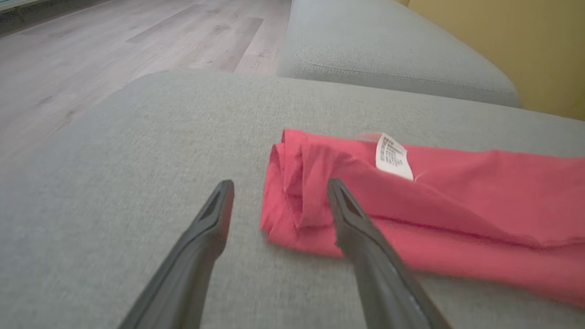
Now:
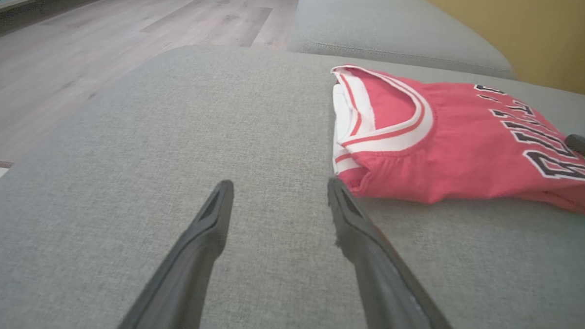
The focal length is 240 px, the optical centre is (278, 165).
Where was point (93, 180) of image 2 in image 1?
[24, 288]
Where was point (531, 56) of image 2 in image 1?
[535, 78]
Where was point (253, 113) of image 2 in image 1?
[241, 172]
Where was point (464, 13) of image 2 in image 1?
[460, 30]
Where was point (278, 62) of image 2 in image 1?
[272, 95]
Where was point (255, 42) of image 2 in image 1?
[246, 54]
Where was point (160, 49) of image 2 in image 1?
[146, 61]
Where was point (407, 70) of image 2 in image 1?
[417, 104]
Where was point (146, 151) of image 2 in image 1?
[98, 237]
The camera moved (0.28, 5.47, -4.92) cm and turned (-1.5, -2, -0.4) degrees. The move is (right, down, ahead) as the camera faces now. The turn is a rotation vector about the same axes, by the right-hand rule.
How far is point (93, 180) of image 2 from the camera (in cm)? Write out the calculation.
In image 1: (24, 288)
Lens distortion: too large to triangulate
Depth ≈ 18.5 cm
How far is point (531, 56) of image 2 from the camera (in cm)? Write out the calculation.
In image 1: (535, 78)
Lens distortion: too large to triangulate
Depth ≈ 55.0 cm
